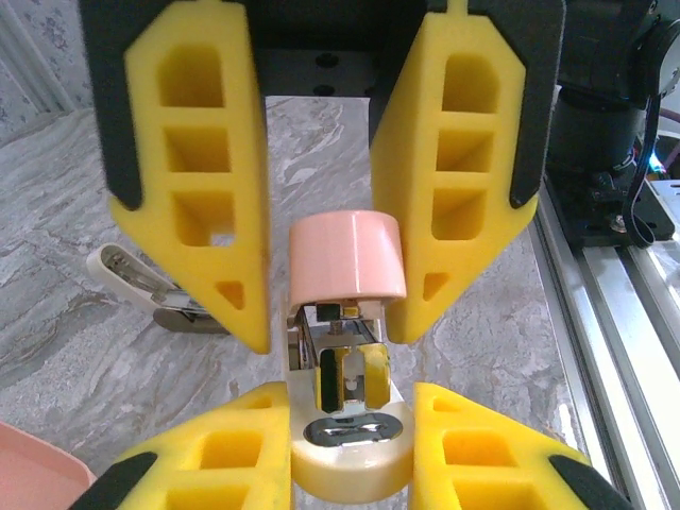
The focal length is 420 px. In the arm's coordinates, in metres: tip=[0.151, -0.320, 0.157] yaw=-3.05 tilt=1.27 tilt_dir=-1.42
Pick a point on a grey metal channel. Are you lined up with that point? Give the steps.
Grey metal channel: pixel (345, 362)
Where the gripper would land, going straight down: (351, 412)
Offset right in the image ≈ 0.004 m
Offset up in the image ≈ -0.002 m
Image right, in the arm's axes = (cos(yaw), sin(yaw)) = (cos(-3.05), sin(-3.05)) = (-0.996, -0.091)
Image up, in the arm's axes = (-sin(yaw), cos(yaw)) = (0.091, -0.996)
Move = offset right × image right + offset up × image up = 0.004 × (-0.996, -0.091) + (-0.002) × (0.091, -0.996) = (-0.004, 0.002) m
New position = tip + move = (0.151, -0.320) + (-0.004, 0.002) = (0.147, -0.318) m
Length of the move = √((-0.004)² + 0.002²) = 0.004 m
Lined up (within 0.02 m)? 0.004 < 0.02, so yes
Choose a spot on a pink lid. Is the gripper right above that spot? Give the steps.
Pink lid: pixel (347, 256)
Where the gripper would land, going straight down: (351, 412)
Offset right in the image ≈ 0.007 m
Offset up in the image ≈ 0.008 m
Image right, in the arm's axes = (cos(yaw), sin(yaw)) = (cos(-3.05), sin(-3.05)) = (-0.996, -0.091)
Image up, in the arm's axes = (-sin(yaw), cos(yaw)) = (0.091, -0.996)
Move = offset right × image right + offset up × image up = 0.007 × (-0.996, -0.091) + 0.008 × (0.091, -0.996) = (-0.006, -0.009) m
New position = tip + move = (0.151, -0.320) + (-0.006, -0.009) = (0.145, -0.329) m
Length of the move = √((-0.006)² + (-0.009)²) = 0.011 m
Lined up (within 0.02 m)? 0.011 < 0.02, so yes
